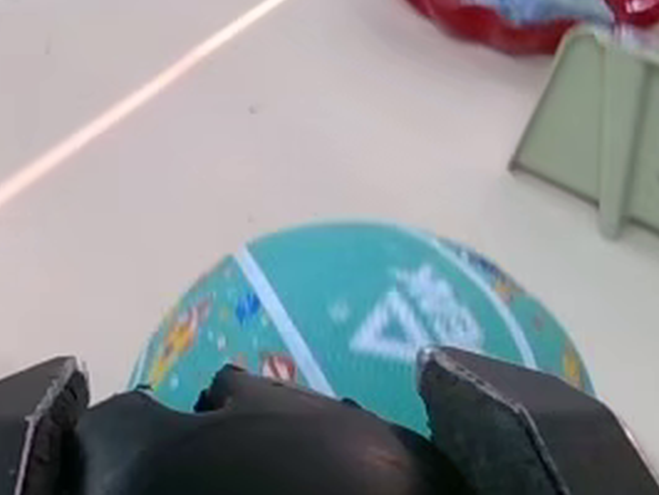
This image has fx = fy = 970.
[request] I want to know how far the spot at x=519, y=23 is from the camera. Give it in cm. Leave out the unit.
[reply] 75.5
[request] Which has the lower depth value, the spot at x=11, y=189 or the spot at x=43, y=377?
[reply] spot at x=43, y=377
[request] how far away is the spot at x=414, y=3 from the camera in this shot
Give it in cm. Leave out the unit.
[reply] 79.9
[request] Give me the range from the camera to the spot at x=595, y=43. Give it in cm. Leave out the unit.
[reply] 57.9
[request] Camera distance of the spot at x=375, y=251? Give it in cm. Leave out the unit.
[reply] 33.0
